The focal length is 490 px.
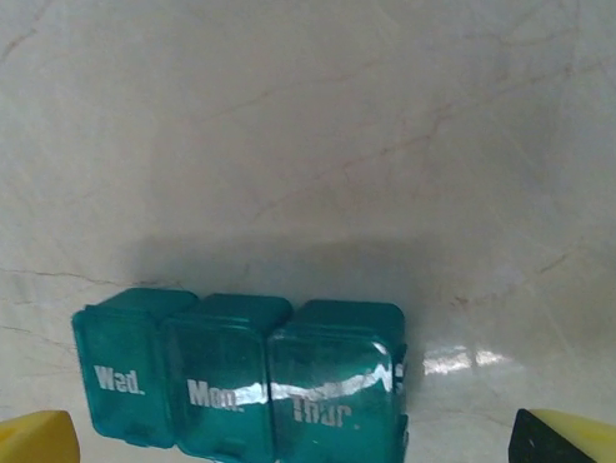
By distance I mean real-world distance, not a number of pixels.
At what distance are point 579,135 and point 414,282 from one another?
0.046 m

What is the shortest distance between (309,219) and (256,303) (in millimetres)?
26

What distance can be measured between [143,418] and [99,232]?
5.7cm

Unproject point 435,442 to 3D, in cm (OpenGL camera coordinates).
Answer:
(3.3, -5.4, -12.6)

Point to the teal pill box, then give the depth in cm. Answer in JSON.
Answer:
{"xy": [243, 379], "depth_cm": 11.5}

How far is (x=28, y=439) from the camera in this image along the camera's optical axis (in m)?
0.075

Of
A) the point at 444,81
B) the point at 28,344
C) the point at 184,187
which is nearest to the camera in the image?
the point at 444,81

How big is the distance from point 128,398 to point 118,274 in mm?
39

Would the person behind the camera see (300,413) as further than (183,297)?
No

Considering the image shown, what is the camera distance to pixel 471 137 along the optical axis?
10.7 cm

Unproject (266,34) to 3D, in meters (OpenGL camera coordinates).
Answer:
(-0.010, 0.046, -0.116)

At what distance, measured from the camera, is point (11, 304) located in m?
0.167

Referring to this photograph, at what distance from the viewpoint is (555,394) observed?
11.4 cm

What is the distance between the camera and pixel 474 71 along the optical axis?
105 mm

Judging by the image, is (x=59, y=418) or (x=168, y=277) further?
(x=168, y=277)

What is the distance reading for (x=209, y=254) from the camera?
5.33 inches

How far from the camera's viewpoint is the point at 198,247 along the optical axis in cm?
13.6

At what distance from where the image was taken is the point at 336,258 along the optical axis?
12.4 cm
